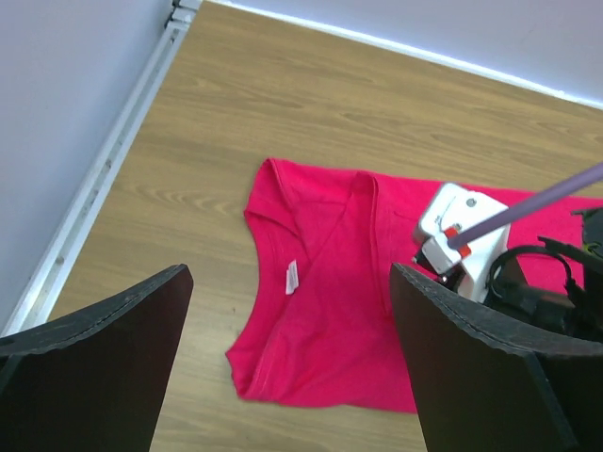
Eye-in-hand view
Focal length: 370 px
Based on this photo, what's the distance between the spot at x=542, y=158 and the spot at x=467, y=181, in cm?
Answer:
13.0 cm
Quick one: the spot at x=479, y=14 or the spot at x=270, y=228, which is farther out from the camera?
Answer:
the spot at x=479, y=14
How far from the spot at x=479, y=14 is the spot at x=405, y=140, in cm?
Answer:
20.5 cm
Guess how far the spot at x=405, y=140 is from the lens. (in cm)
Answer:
47.4 cm
